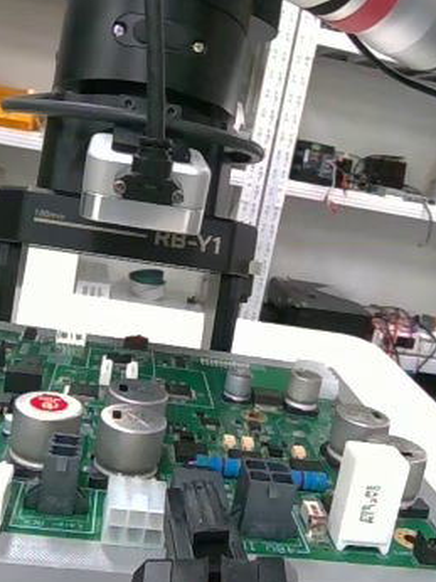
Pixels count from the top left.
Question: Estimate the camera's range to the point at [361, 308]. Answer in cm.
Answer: Approx. 292.9 cm

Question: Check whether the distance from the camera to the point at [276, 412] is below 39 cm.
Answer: Yes

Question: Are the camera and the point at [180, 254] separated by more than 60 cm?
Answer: No

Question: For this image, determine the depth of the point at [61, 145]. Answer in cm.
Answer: Approx. 28.8 cm

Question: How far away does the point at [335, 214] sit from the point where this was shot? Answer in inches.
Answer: Approx. 117.3 in

